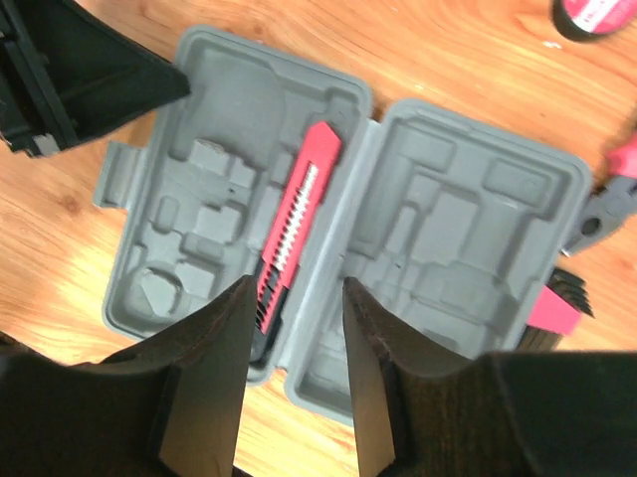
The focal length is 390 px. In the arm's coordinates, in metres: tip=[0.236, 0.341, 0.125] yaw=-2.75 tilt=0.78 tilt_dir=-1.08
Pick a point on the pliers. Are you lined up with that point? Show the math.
Pliers: pixel (607, 209)
Going straight down, the gripper lands at: (318, 254)
Offset right in the image ≈ 0.167 m
Offset up in the image ≈ 0.030 m
Image right, in the arm's axes = (cos(yaw), sin(yaw)) = (cos(-2.75), sin(-2.75)) = (-0.924, -0.382)
Image up, in the arm's axes = (-sin(yaw), cos(yaw)) = (0.382, -0.924)
Move = offset right × image right + offset up × image up = 0.167 × (-0.924, -0.382) + 0.030 × (0.382, -0.924) = (-0.143, -0.092) m
New position = tip + move = (0.236, 0.341) + (-0.143, -0.092) = (0.093, 0.249) m
Distance to move = √((-0.143)² + (-0.092)²) = 0.170 m
Lined up (within 0.02 m)? 0.170 ≥ 0.02, so no
